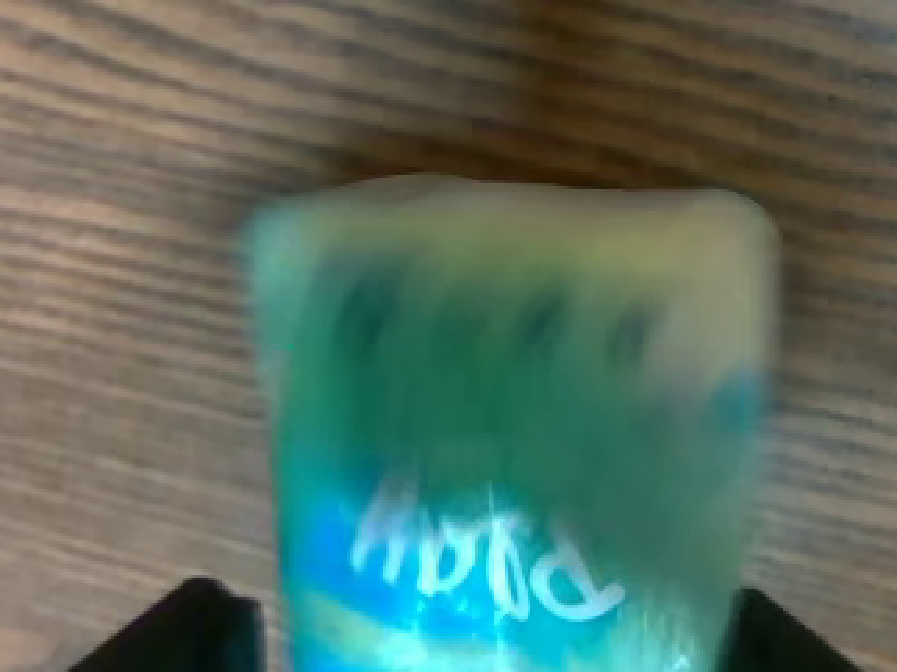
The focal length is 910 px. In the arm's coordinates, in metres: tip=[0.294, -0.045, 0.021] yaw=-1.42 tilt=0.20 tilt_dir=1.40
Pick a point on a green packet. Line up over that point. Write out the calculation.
Green packet: pixel (517, 329)
Going straight down, the gripper lands at: (467, 632)
Error right in the image ≈ 0.004 m
Error up in the image ≈ 0.036 m
Image right, in the arm's axes = (cos(yaw), sin(yaw)) = (cos(-1.42), sin(-1.42)) = (0.150, -0.989)
Image up, in the arm's axes = (-sin(yaw), cos(yaw)) = (0.989, 0.150)
Move = error right · image right + error up · image up = 0.004 · (0.150, -0.989) + 0.036 · (0.989, 0.150) = (0.036, 0.001) m
Target = tip + move = (0.294, -0.045) + (0.036, 0.001) = (0.330, -0.044) m
Distance to move = √(0.036² + 0.001²) = 0.036 m
Already lined up (within 0.02 m)? 0.036 ≥ 0.02, so no
